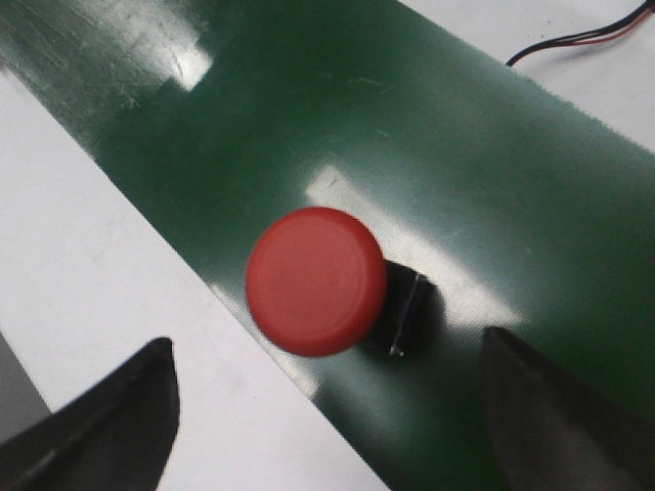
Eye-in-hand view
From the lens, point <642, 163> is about 17cm away.
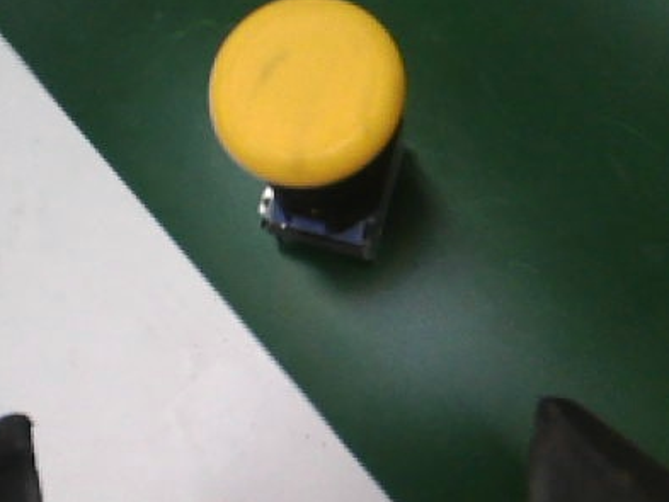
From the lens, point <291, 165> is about 16cm away.
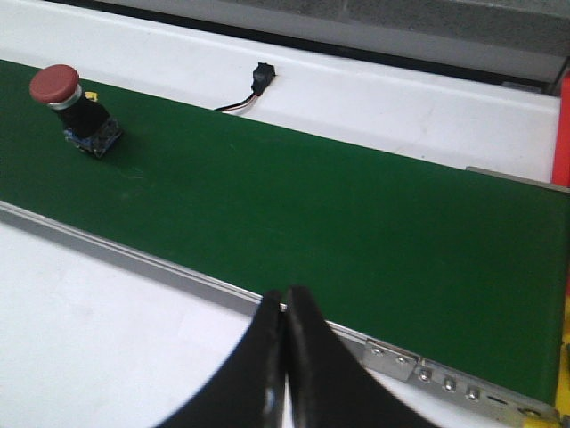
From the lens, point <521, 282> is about 29cm away.
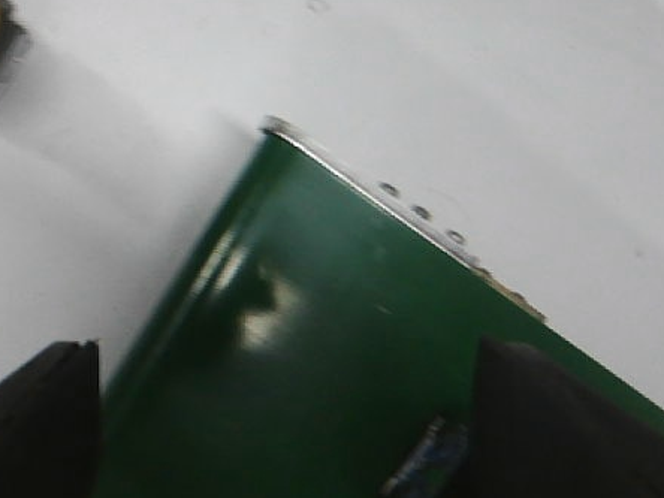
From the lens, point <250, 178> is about 23cm away.
